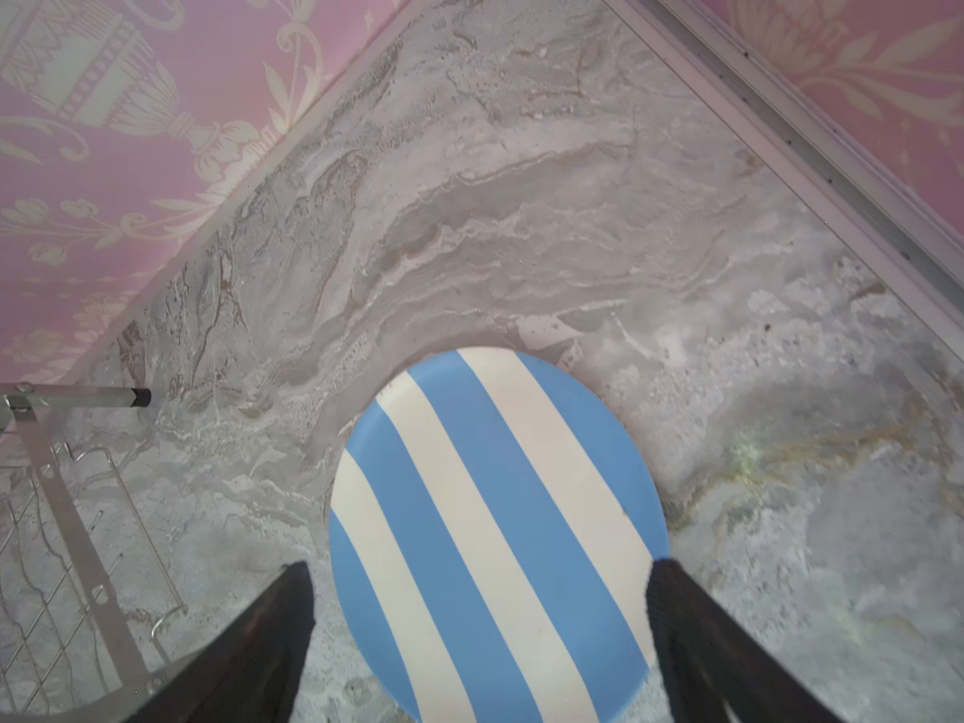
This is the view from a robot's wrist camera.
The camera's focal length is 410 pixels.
sideways move to the striped plate seen at (500, 531) - right: 14 millimeters
the striped plate seen at (500, 531) along-axis offset from the gripper tips - 106 millimeters
